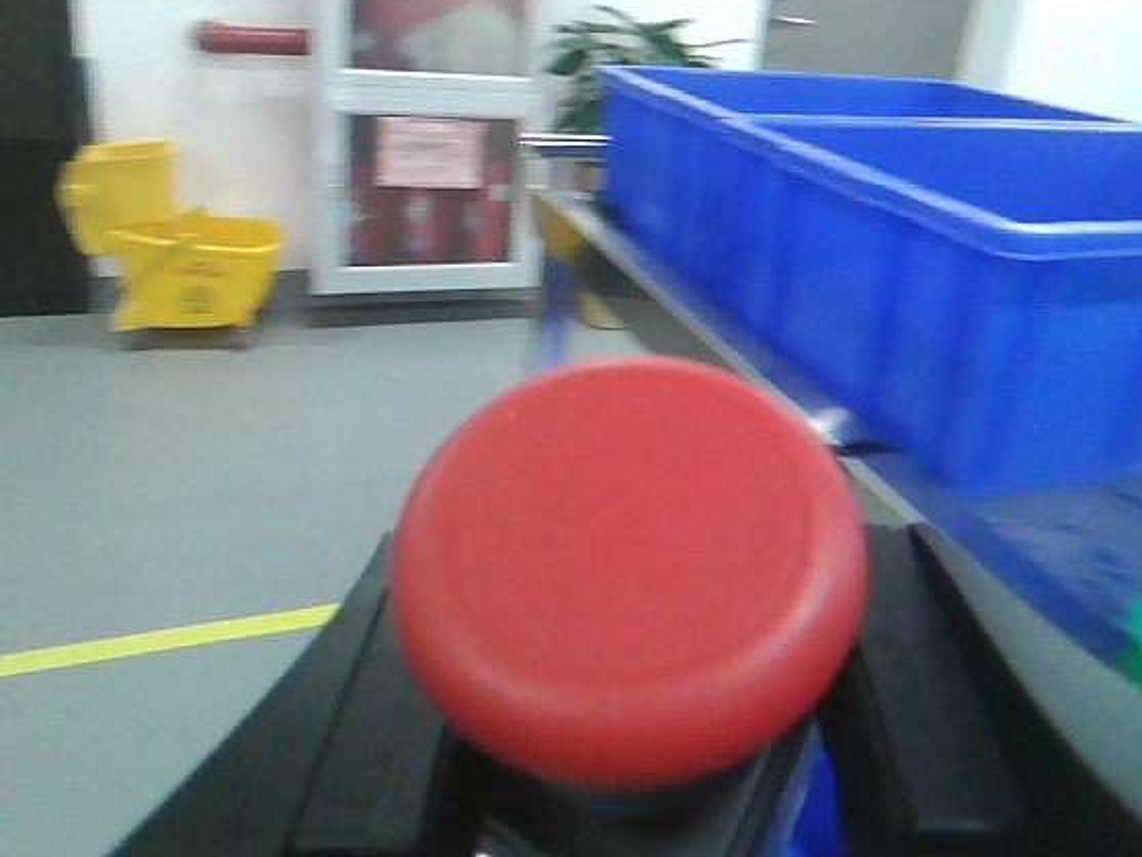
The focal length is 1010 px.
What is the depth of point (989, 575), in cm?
10.3
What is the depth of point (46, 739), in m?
1.588
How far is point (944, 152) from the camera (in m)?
0.934
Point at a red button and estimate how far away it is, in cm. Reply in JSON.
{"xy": [630, 568], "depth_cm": 8.3}
